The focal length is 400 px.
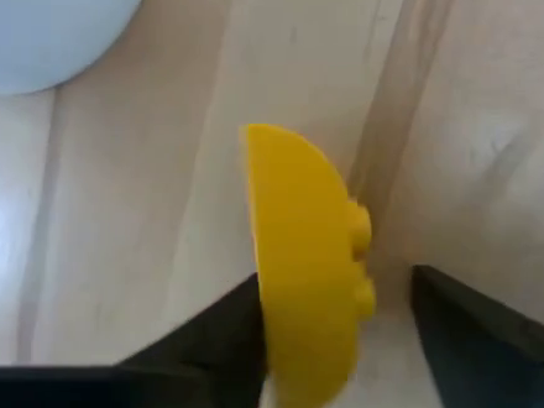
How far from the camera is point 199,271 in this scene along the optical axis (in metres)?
0.121

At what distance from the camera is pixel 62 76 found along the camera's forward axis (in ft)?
0.392

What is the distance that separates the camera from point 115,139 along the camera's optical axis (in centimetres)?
12.3

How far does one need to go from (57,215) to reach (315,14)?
10.0 cm

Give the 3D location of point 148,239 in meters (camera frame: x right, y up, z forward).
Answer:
(-0.037, -0.011, 0.125)

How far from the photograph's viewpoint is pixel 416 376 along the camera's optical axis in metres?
0.105

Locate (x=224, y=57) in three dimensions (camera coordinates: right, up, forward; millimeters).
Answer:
(-13, 39, 110)

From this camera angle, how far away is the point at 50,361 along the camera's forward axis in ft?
0.470

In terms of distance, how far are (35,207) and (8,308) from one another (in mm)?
39

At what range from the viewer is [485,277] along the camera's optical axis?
0.317 ft

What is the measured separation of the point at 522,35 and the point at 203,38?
0.262ft

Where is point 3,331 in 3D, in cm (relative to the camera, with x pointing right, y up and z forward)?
(-9.3, -4.5, 14.7)

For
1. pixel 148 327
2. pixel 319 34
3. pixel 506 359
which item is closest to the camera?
pixel 506 359

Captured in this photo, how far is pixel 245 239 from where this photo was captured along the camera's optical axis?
0.377 feet

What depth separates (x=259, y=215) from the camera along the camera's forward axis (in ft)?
0.268

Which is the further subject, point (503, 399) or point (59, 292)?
point (59, 292)

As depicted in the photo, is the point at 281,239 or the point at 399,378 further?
the point at 399,378

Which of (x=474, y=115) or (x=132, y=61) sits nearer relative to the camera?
(x=474, y=115)

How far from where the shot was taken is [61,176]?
13.1 cm

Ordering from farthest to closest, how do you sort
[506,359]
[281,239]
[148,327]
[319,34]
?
[148,327], [319,34], [281,239], [506,359]

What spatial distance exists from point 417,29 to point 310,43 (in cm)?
2.6

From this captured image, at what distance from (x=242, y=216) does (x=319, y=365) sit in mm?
49

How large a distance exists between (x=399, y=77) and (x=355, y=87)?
0.011 m
